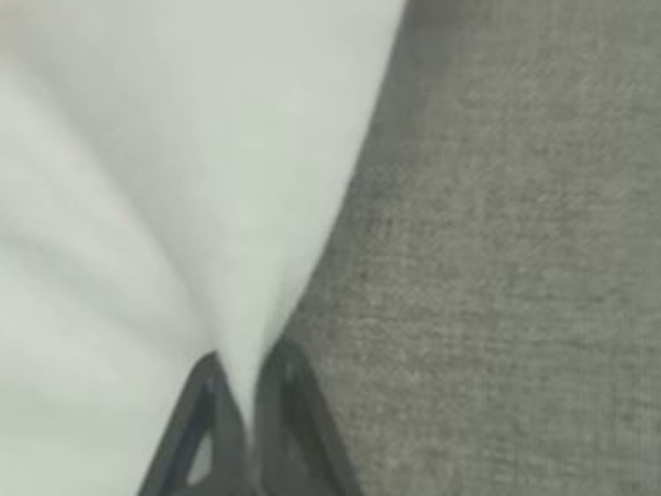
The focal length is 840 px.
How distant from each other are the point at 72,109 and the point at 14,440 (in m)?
0.043

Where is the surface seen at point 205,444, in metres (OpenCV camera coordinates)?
(-0.013, 0.020, 0.084)

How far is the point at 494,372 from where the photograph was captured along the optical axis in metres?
0.093

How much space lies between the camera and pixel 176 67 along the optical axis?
107 mm

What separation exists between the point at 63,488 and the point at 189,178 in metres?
0.039

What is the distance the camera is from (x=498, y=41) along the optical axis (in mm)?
113

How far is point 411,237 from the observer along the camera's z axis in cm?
10.1

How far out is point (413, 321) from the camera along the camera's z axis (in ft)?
0.316

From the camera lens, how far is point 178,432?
0.082m

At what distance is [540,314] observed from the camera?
96 mm

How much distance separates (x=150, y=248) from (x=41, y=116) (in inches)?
1.02

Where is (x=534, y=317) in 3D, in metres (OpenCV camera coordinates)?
(0.022, 0.008, 0.096)

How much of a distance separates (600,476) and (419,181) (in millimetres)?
38

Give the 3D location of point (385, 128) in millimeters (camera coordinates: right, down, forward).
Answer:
(7, -15, 108)

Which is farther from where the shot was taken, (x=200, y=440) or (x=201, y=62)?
(x=201, y=62)

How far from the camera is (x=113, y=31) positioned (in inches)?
4.33

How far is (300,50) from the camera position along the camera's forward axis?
0.107m
